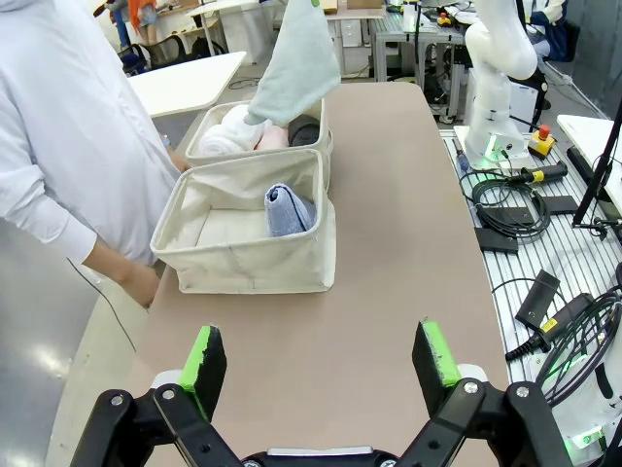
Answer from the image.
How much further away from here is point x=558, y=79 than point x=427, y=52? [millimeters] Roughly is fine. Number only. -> 466
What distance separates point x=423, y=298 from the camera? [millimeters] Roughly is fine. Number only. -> 544
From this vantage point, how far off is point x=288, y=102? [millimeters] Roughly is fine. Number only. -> 494
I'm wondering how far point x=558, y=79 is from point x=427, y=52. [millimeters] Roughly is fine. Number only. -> 1918
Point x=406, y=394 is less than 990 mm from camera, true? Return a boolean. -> true
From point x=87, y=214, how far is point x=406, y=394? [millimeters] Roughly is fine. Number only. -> 690
